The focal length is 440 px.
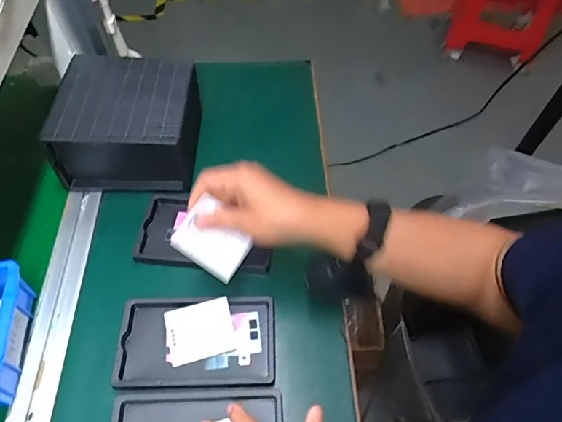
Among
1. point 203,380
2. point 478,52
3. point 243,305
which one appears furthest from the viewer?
point 478,52

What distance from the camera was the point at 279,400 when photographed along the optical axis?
433 mm

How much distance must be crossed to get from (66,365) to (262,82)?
0.48m

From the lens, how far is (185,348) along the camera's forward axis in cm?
45.9

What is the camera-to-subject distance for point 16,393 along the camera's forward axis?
1.442 feet

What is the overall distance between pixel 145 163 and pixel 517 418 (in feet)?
1.49

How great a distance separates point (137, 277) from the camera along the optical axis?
1.694ft

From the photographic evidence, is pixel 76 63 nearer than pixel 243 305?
No

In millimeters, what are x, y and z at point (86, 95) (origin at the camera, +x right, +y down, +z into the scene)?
(-236, -139, 531)

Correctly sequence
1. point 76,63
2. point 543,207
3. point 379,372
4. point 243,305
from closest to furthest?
1. point 243,305
2. point 76,63
3. point 543,207
4. point 379,372

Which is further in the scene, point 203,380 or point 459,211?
point 459,211

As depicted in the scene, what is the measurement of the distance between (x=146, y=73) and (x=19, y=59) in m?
0.25

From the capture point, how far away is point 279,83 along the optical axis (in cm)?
69.8

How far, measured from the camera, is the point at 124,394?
0.42 metres

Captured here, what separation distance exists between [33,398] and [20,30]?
378 mm

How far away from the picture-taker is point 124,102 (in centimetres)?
52.5

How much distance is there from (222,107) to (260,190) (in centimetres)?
35.2

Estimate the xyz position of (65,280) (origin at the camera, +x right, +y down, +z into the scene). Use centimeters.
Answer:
(-24.7, 8.0, 50.4)

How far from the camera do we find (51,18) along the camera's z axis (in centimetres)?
55.0

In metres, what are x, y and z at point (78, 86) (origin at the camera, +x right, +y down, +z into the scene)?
(-0.251, -0.155, 0.546)

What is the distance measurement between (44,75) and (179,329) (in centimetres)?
43.2

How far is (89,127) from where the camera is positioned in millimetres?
502
